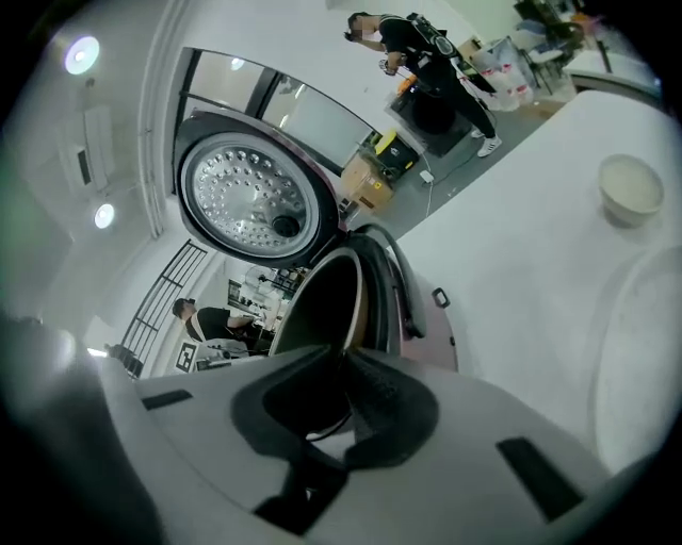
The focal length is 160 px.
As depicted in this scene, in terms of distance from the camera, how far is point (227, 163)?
0.163m

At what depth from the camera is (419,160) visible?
6.332 ft

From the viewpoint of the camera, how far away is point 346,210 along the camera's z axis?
3.379 metres

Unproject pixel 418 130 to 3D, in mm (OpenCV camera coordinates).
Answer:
(854, -1554, 1372)

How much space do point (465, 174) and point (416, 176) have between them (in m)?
0.793

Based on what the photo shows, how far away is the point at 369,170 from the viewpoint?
6.726 feet

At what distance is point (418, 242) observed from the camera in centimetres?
36.6

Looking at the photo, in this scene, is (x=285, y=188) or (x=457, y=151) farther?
(x=457, y=151)

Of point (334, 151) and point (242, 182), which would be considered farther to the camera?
point (334, 151)

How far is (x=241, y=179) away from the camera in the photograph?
0.187 m

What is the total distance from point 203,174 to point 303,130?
3.065m

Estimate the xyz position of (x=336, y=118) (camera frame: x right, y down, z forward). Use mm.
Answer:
(-94, -2446, 2054)

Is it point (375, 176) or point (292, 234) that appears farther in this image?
point (375, 176)

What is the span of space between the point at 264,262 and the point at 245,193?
0.492 ft

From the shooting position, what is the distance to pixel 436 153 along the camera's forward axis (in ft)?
5.171

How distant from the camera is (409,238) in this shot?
1.297ft

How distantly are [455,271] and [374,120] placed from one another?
283.5 cm
